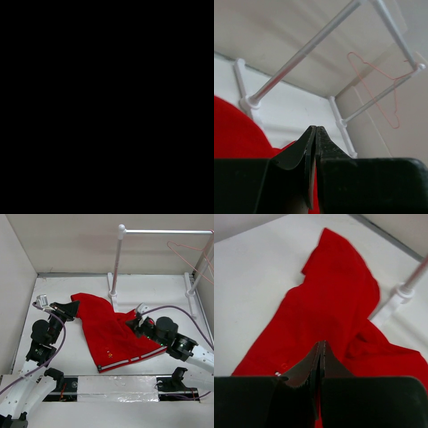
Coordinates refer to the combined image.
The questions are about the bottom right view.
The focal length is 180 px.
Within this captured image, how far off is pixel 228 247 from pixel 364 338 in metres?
0.544

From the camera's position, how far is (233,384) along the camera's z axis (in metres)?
0.034

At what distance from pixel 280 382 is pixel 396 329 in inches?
18.22

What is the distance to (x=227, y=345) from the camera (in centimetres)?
42.7

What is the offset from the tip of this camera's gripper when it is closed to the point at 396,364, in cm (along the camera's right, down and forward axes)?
(15.7, 7.0, 20.9)

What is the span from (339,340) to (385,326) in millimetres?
172

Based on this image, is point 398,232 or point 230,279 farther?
point 398,232

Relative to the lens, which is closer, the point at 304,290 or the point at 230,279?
the point at 304,290

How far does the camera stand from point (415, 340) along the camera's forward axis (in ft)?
1.433

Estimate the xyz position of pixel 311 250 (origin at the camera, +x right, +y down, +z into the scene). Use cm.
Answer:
(-3.2, -24.0, 60.1)

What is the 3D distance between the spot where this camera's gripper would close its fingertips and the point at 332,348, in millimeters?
204

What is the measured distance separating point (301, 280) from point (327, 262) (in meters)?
0.113

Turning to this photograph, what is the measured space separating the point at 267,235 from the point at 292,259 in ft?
0.530

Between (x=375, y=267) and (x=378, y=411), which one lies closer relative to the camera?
(x=378, y=411)

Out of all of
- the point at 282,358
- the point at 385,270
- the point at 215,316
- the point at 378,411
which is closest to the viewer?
the point at 378,411

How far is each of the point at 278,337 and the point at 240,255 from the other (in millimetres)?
340

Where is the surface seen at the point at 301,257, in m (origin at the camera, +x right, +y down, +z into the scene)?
(-0.065, -0.209, 0.583)

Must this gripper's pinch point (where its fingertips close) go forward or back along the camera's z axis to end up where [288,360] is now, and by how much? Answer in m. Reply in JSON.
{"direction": "forward", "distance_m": 0.249}

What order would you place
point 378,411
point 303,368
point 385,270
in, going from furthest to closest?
1. point 385,270
2. point 303,368
3. point 378,411

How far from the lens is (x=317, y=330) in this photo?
38.3 cm

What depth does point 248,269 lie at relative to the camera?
555 mm

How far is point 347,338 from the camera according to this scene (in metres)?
0.342

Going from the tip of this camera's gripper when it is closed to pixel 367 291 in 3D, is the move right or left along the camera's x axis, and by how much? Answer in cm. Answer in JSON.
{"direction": "right", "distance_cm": 10.3}

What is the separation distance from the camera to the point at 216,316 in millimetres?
468

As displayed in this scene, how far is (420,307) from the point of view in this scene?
0.487 metres

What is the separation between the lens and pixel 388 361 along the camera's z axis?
360 millimetres

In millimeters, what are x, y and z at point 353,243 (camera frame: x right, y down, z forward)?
(117, -278, 624)
